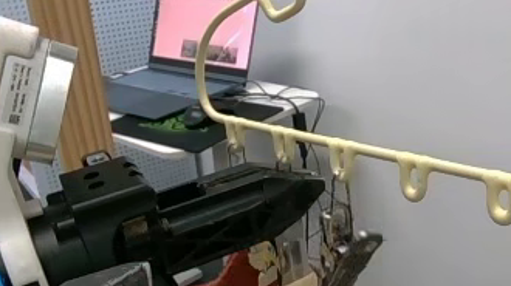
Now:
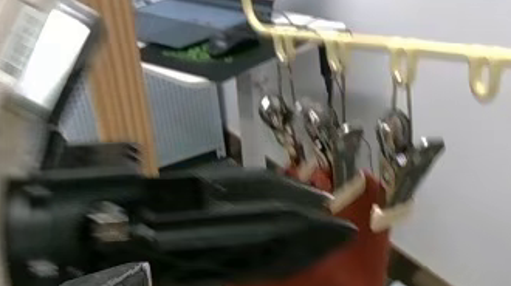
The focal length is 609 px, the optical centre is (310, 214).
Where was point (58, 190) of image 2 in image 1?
moved
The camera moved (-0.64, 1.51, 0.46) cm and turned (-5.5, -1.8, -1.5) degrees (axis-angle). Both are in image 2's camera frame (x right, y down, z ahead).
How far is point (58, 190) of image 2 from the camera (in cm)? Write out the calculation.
Match in image 1: it moved, so can't triangulate
Depth by eye ≈ 18.1 cm
